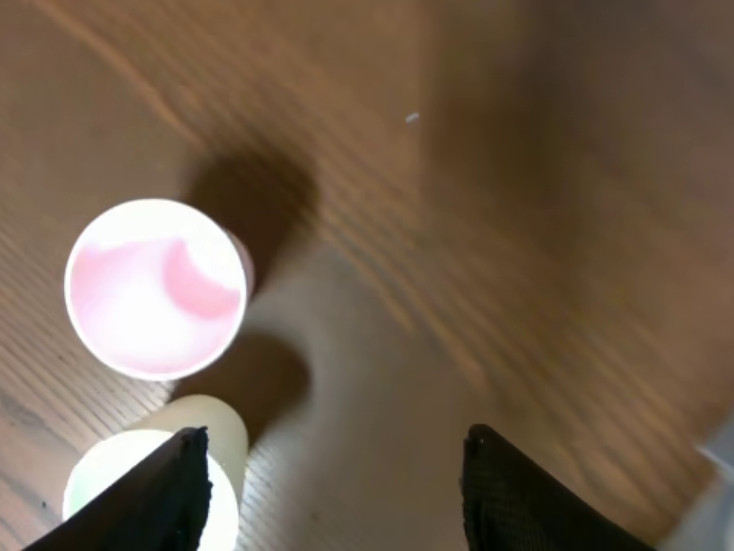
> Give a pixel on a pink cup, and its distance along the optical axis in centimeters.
158,288, 28.3 cm
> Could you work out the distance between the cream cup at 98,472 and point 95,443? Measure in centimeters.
Approx. 9.1 cm.
